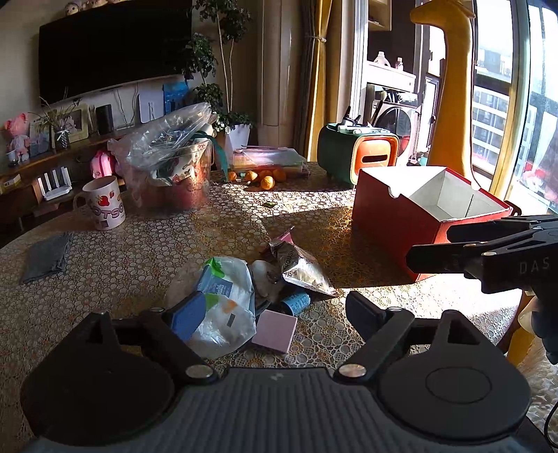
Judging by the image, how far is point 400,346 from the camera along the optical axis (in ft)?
0.24

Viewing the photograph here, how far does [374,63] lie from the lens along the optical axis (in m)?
1.55

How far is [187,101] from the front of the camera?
1711 millimetres

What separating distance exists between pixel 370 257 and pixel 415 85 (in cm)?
226.3

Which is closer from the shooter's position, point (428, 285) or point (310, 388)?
point (310, 388)

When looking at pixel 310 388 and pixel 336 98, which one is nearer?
pixel 310 388

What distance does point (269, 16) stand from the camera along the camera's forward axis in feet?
4.38

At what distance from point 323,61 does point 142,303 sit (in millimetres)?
1772

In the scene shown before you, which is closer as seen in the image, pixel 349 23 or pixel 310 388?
pixel 310 388

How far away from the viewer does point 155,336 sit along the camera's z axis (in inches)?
2.98

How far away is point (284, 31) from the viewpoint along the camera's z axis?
4.519 ft

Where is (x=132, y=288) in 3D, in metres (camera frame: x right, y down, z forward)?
(-0.209, 0.082, 0.335)

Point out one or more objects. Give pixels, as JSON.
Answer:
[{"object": "window", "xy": [516, 115]}]

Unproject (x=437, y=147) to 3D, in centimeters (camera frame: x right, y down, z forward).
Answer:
(56.0, -29.5, 74.9)

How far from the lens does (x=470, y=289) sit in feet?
1.10

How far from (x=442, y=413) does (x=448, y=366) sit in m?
0.02

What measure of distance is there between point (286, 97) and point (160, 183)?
1.48 metres

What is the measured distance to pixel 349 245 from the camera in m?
0.44
